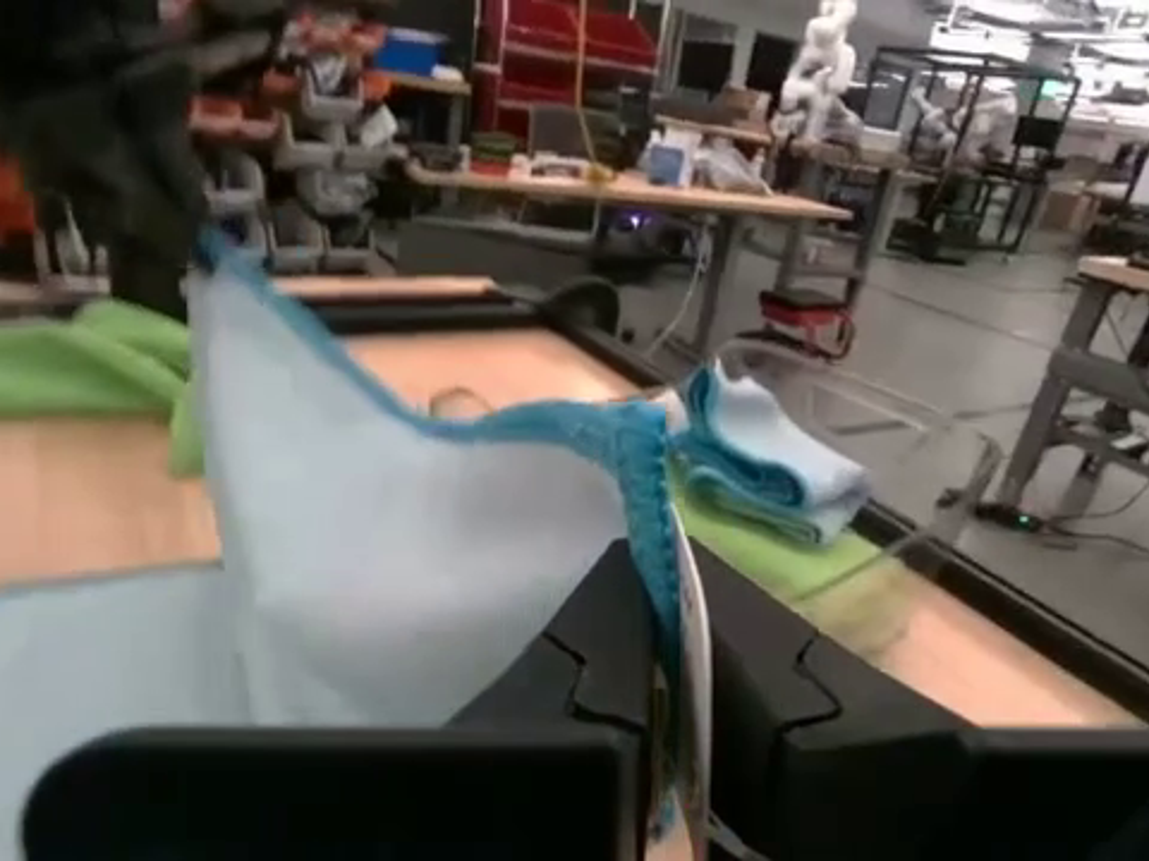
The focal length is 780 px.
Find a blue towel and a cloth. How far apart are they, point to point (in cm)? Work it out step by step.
Blue towel: pixel (757, 467), depth ≈ 38.1 cm
Cloth: pixel (99, 362), depth ≈ 48.8 cm
Gap across the image ≈ 39.7 cm
Depth gap = 48.8 - 38.1 = 10.7 cm
Total distance = √(gap across the image² + depth gap²) = √(39.7² + 10.7²) = 41.1 cm
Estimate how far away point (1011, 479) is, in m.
2.680
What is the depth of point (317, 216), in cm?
226.4
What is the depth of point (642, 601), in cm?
8.4
